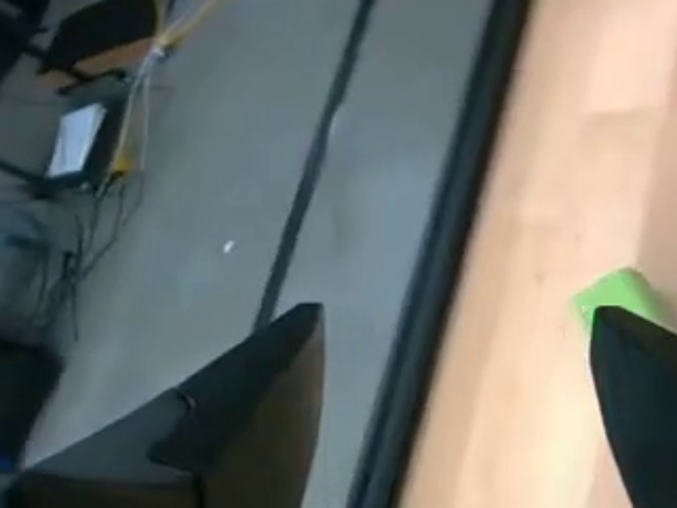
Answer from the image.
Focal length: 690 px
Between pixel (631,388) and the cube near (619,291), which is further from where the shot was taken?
cube near (619,291)

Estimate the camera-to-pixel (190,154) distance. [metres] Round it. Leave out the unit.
2.6

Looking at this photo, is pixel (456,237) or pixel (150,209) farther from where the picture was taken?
pixel (150,209)

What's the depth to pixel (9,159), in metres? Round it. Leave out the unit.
3.5

